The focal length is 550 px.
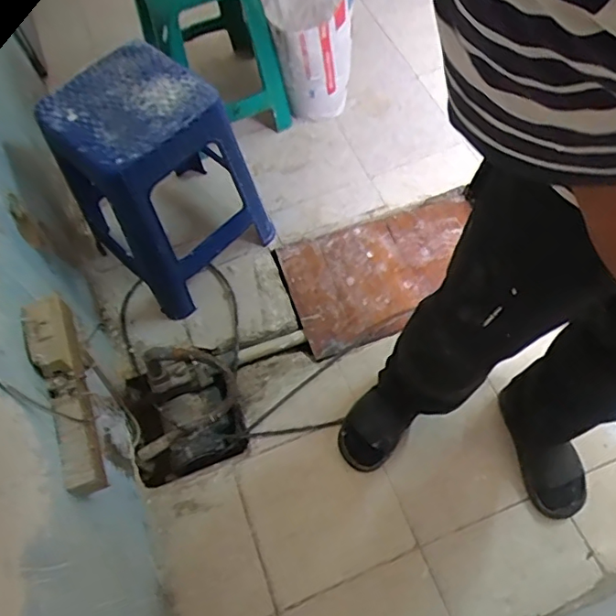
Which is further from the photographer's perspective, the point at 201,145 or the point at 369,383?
the point at 369,383

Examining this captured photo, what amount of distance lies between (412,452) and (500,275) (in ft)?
2.063

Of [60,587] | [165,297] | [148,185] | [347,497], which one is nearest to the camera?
[60,587]

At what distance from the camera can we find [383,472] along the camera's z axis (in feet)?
3.733

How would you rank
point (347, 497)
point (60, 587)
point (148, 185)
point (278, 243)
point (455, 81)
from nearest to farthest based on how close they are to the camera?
point (455, 81)
point (60, 587)
point (148, 185)
point (347, 497)
point (278, 243)

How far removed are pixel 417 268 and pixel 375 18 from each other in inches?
39.66

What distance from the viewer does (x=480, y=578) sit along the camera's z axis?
1057mm

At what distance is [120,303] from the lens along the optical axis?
1326mm

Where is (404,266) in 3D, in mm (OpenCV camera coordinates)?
(246, -105, 1414)

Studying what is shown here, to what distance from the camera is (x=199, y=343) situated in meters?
1.294

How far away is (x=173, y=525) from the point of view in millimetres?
1117

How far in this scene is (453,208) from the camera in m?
1.496

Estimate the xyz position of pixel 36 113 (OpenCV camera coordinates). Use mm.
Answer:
(-497, -355, 1011)

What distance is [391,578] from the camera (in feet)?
3.494

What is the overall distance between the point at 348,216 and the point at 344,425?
59.4 cm

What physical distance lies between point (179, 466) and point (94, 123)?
70.7 cm

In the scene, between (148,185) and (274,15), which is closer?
(148,185)

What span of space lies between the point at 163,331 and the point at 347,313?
0.439 metres

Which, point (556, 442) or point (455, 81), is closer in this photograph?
point (455, 81)

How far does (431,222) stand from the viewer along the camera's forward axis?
1.474m

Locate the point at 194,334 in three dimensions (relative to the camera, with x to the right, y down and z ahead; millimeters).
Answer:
(-267, 62, 1302)

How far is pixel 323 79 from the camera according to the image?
5.015 ft

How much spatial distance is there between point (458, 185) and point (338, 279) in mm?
449
